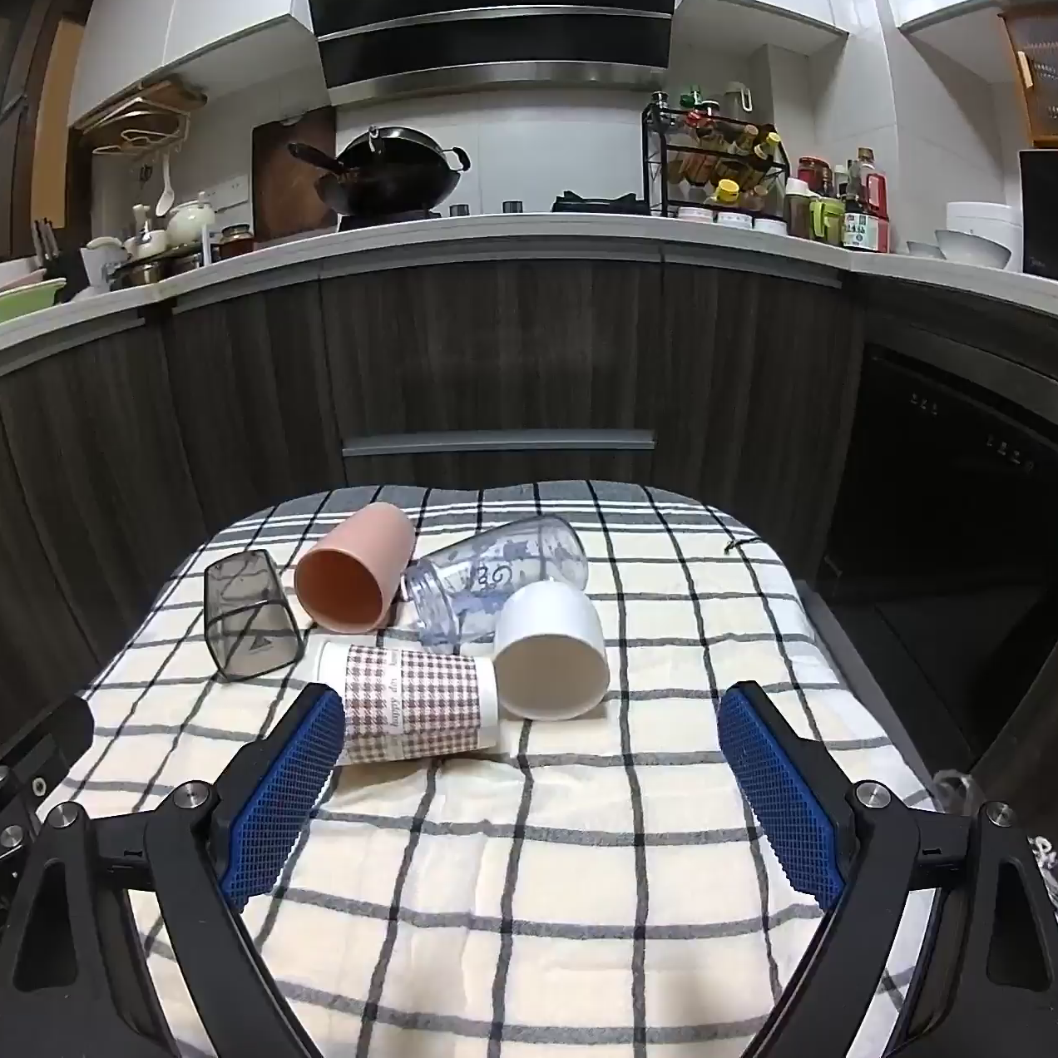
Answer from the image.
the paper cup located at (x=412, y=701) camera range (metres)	0.243
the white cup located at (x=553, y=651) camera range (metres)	0.272
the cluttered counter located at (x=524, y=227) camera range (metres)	0.704
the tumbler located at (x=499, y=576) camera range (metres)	0.340
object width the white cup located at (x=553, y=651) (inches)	2.4
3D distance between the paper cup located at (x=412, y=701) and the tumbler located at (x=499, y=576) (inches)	4.7
